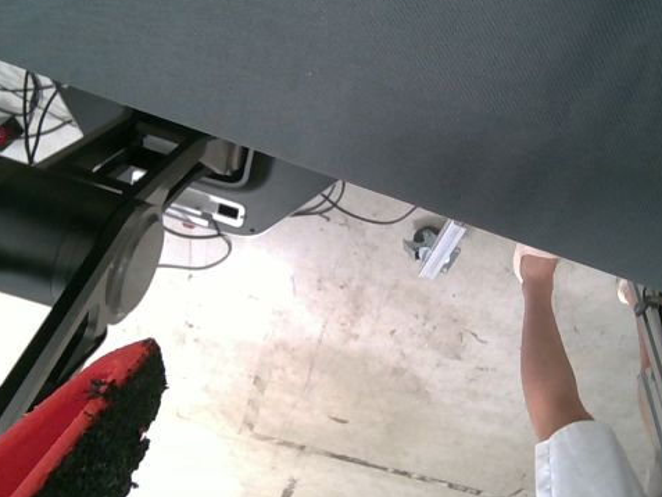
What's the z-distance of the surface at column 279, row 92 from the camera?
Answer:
about 7.1 inches
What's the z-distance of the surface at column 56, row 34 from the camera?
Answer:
about 7.2 inches
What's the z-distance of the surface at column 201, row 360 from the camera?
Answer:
about 76.0 inches
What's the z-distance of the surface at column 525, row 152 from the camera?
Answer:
about 6.9 inches
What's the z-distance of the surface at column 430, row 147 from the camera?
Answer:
about 7.2 inches
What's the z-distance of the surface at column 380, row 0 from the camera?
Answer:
about 6.0 inches
